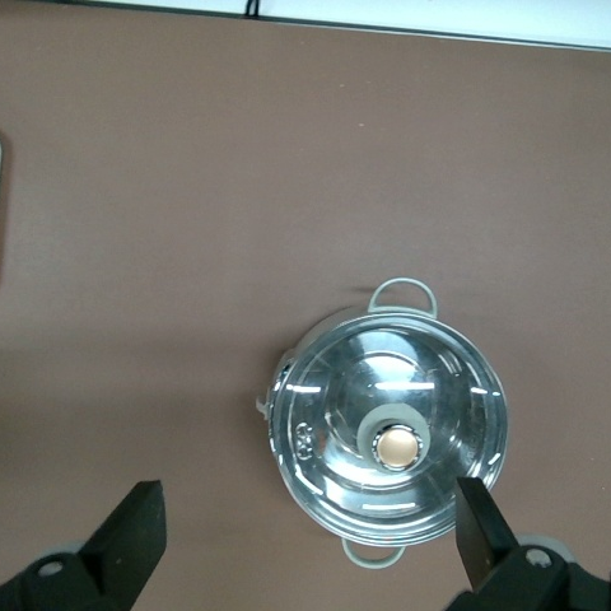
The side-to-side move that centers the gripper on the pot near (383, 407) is fifty-three millimetres right.
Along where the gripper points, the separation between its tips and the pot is three hundred four millimetres.
